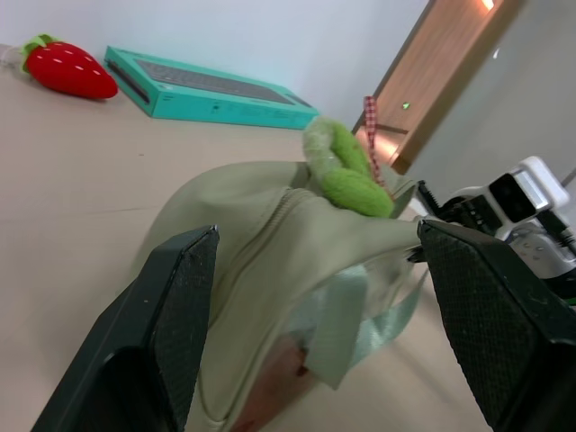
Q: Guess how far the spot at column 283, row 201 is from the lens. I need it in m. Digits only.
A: 0.158
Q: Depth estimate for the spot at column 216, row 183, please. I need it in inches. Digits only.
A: 7.0
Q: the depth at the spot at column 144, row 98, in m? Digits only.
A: 0.510
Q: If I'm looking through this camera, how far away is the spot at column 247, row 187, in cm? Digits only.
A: 17.7
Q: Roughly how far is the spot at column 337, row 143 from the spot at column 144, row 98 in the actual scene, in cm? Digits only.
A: 40.7
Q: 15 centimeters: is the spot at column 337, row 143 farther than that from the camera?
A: Yes.
